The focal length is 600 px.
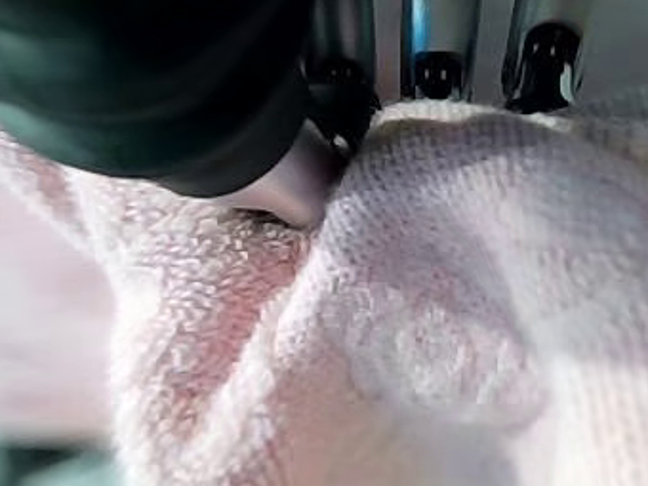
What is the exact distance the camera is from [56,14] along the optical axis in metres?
0.05

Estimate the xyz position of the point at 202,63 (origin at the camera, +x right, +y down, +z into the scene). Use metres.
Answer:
(-0.012, -0.019, 0.064)

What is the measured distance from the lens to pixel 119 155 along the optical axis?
2.83 inches

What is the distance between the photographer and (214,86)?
0.220 ft

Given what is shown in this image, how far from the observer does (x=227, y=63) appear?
6.6 centimetres

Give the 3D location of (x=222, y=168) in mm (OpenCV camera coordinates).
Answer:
(-14, -10, 82)

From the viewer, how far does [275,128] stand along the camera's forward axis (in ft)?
0.28

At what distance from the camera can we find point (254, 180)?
0.09m

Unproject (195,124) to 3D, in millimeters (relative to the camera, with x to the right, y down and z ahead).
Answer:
(-14, -14, 70)

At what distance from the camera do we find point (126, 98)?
0.206ft

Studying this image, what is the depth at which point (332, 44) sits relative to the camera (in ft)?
0.36

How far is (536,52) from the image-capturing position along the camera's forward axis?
0.376ft
